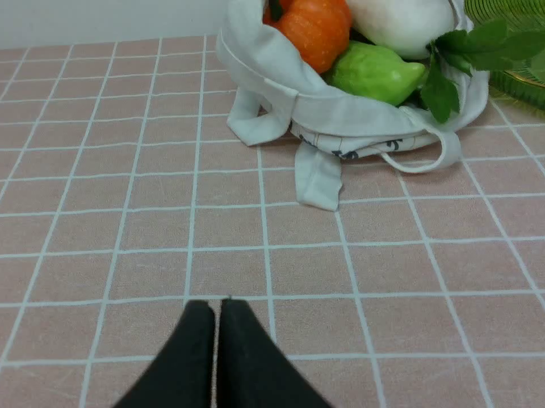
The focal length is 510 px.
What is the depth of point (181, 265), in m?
0.306
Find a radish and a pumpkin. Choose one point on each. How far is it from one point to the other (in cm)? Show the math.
Radish: pixel (399, 22), depth: about 35.0 cm
Pumpkin: pixel (314, 28), depth: about 35.6 cm
Offset in the image plane: about 5.6 cm
Depth offset = 35.6 - 35.0 = 0.6 cm
Total distance = sqrt(offset in the image plane^2 + depth offset^2) = sqrt(5.6^2 + 0.6^2) = 5.6 cm
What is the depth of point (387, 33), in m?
0.358
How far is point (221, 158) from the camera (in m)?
0.384
